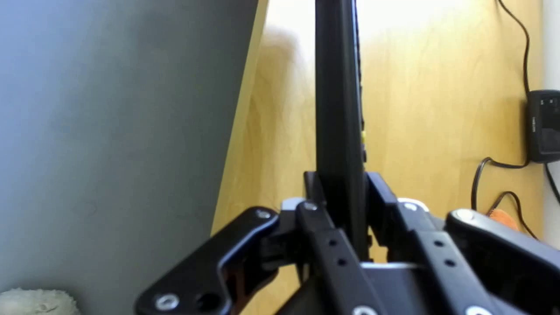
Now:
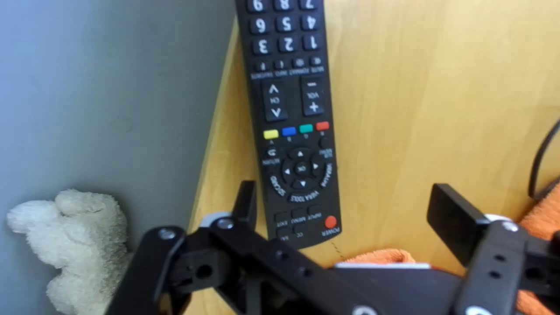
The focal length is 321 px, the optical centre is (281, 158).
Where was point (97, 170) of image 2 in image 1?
[51, 263]
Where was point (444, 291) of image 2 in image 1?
on the gripper
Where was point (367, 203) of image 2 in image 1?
hidden
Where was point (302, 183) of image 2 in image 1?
hidden
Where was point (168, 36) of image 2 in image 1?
[138, 120]
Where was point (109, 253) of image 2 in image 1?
out of view
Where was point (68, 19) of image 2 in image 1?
[37, 105]
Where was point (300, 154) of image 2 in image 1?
hidden
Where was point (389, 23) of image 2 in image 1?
hidden
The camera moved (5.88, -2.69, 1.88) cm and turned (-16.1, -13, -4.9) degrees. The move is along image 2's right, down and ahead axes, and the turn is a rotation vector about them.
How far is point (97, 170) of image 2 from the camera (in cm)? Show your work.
Match in image 1: (51, 263)
Lens distortion: small
Corrected for the turn = (51, 263) rotated by (16.1, 13, 4.9) degrees = (151, 149)
Disparity in x = 151 − 97 = 54 px
Pixels from centre = 151 − 281 = -130 px
Depth = (focal length × move right − pixels from centre × move ahead) ÷ disparity = (321 × 5.88 − (-130) × 1.88) ÷ 54 = (1887.48 − (-244.4)) ÷ 54 = 2131.88 ÷ 54 = 39.5 cm
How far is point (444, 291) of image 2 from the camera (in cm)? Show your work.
Match in image 1: it moves with the camera, so can't triangulate
Depth by eye ≈ 8.6 cm
